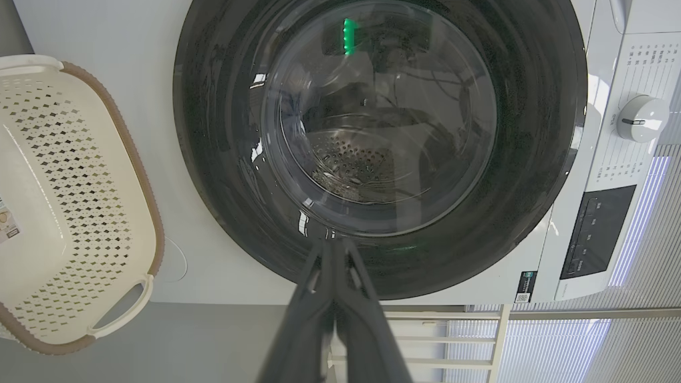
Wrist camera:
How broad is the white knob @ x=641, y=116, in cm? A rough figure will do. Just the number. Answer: 5
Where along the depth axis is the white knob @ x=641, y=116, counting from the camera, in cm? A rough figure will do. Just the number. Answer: 36
